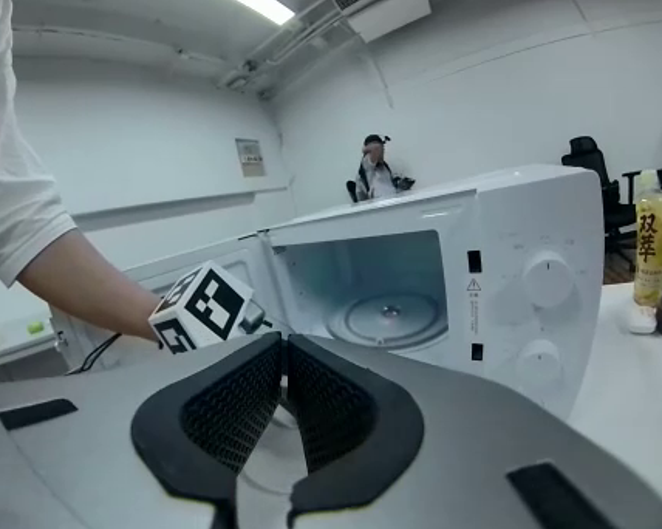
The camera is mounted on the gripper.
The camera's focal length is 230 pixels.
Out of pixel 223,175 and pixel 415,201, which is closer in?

pixel 415,201

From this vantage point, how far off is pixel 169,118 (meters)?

1.74

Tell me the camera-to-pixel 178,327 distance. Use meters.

0.17

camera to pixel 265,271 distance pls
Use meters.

0.40

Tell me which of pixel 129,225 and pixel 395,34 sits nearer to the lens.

pixel 129,225

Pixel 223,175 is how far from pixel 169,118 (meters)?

0.89

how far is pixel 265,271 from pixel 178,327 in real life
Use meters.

0.24

